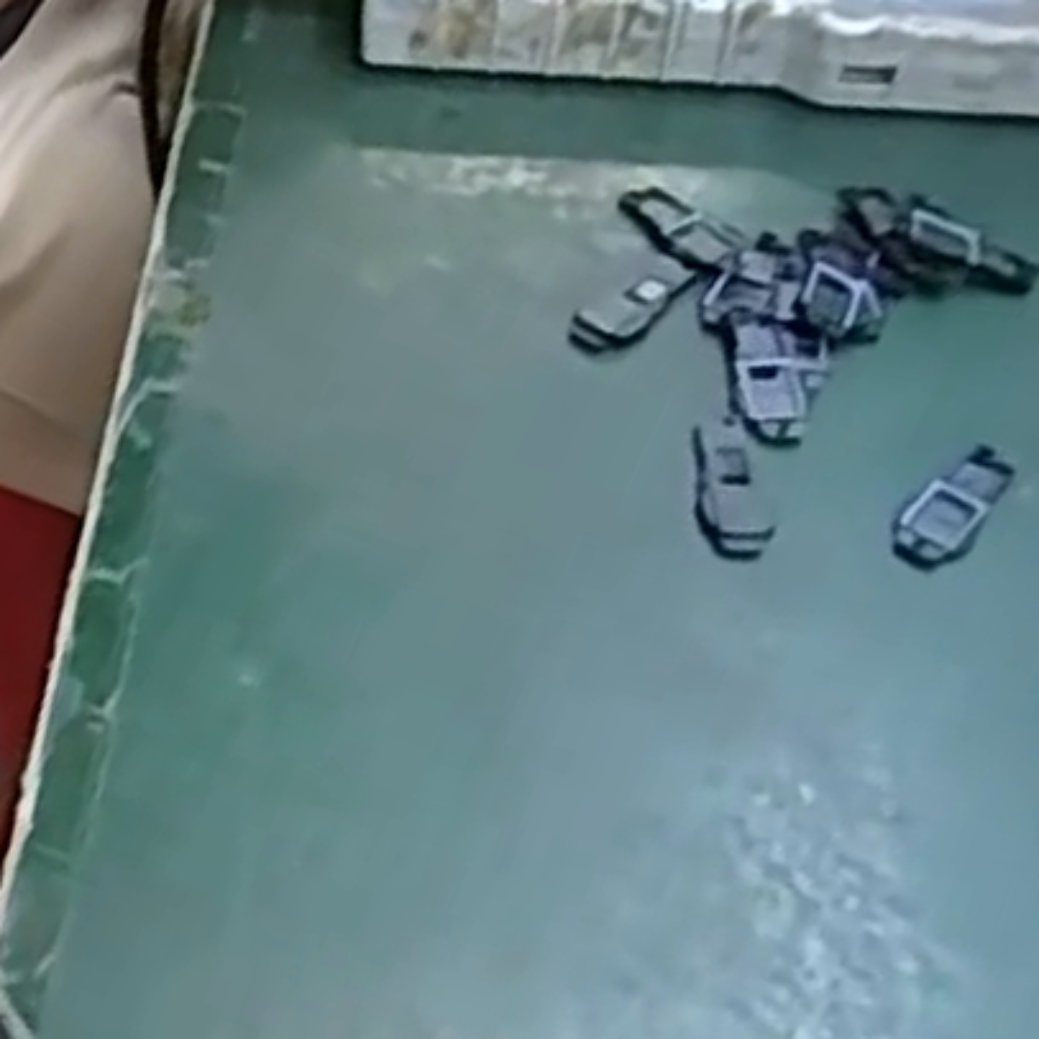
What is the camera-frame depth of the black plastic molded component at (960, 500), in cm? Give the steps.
Opposite edges: (999, 455), (903, 561)
Physical size across the line of sight ≈ 3.2 cm
Apparent size = √((999 - 903)² + (561 - 455)²) = 143 px
Focal length ≈ 1900 px
Depth = focal length · physical size / apparent size = 1900 · 3.2 / 143 = 42.5 cm
